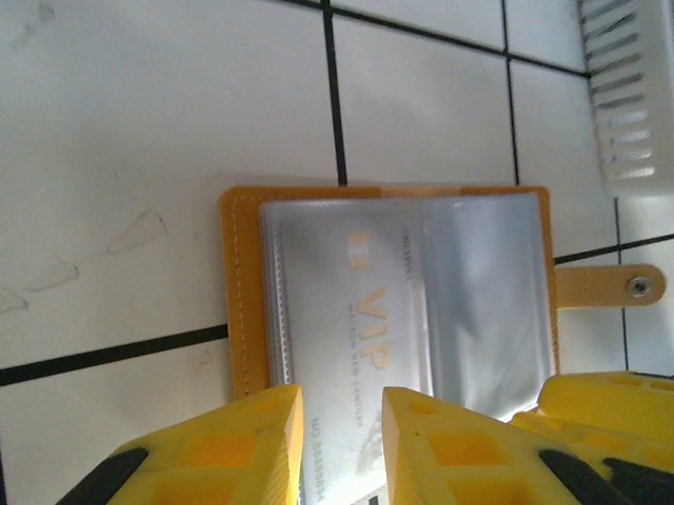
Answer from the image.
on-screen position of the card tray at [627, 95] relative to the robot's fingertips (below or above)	Above.
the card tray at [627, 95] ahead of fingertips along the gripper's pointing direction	0.160 m.
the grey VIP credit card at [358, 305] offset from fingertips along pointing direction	0.043 m.
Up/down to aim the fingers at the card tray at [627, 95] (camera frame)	Up.
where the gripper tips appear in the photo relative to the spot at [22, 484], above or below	Above.
